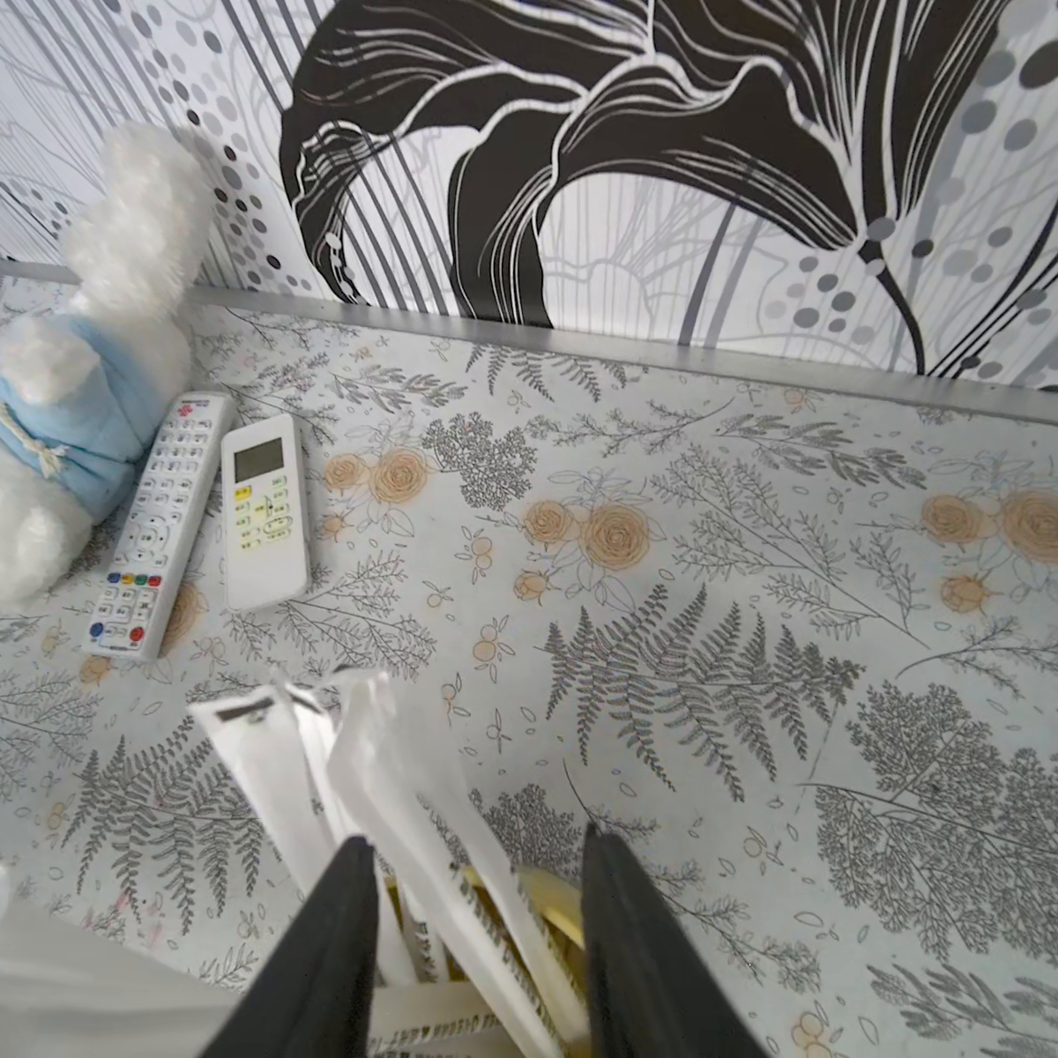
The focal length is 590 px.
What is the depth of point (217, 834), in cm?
32.4
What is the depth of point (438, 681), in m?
0.33
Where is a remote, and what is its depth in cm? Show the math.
Location: (150, 556)
Edges: (117, 656), (203, 392)
Apparent size = sqrt((203 - 117)^2 + (656 - 392)^2) = 278 px
True size: about 17.8 cm
Distance = focal length * true size / apparent size = 590 * 17.8 / 278 = 37.8 cm
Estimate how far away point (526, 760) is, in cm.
30.7
